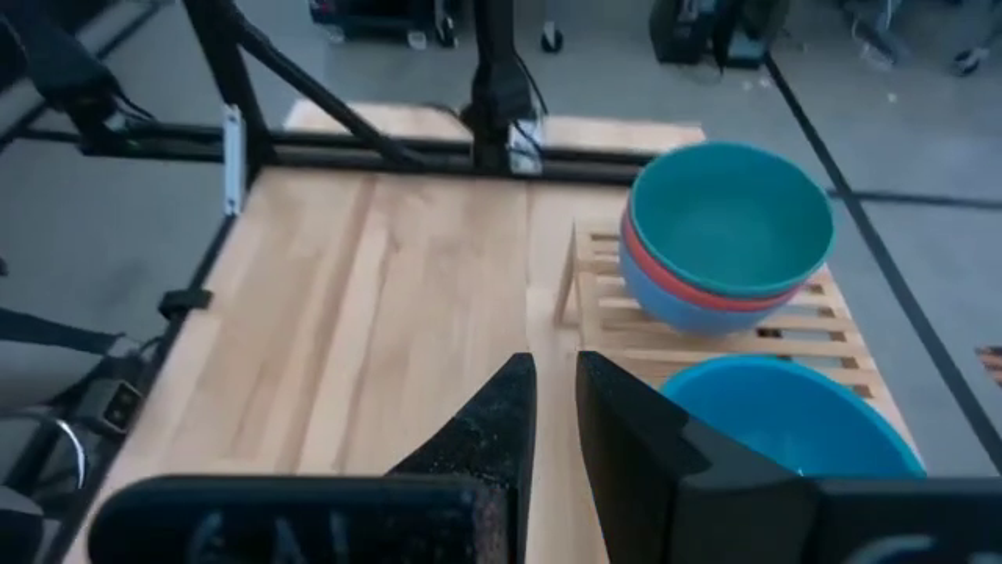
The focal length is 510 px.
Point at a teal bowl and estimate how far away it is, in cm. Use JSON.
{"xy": [728, 209], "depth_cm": 44.7}
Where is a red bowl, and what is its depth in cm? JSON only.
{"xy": [708, 300], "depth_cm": 36.1}
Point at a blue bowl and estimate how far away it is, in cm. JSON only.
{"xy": [791, 414], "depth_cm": 31.0}
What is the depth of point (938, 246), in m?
2.012
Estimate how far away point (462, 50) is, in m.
2.750
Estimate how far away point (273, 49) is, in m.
0.662
